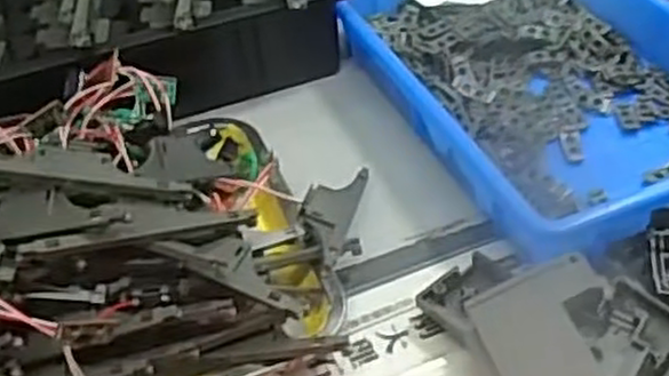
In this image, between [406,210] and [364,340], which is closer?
[364,340]

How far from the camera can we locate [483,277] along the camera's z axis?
54.2 cm

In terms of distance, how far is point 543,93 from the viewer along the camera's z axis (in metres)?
0.681

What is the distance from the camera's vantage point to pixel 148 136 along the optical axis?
1.815ft

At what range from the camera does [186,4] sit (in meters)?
0.650

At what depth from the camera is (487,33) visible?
2.356 ft

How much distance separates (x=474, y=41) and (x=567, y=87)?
89 mm

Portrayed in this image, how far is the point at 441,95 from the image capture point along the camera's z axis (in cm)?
66.6

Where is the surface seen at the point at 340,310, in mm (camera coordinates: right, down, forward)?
(4, 76, 520)

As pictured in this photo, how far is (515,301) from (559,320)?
0.087 ft

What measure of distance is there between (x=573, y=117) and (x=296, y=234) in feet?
0.842

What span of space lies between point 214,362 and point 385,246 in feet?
0.512

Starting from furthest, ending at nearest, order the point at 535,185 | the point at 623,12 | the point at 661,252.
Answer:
the point at 623,12, the point at 535,185, the point at 661,252

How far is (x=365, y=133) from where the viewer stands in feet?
2.247

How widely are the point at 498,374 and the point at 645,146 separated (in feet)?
0.880

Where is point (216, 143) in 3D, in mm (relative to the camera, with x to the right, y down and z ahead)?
(-91, -35, 643)

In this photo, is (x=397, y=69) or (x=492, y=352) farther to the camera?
(x=397, y=69)

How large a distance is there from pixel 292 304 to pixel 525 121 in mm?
271

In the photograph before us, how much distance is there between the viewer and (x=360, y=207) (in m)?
0.627

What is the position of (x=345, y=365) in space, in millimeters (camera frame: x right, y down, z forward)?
(7, 109, 513)

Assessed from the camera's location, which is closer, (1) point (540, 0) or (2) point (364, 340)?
(2) point (364, 340)

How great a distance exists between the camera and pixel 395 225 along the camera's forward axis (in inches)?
24.06

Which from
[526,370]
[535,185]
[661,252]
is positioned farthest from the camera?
[535,185]
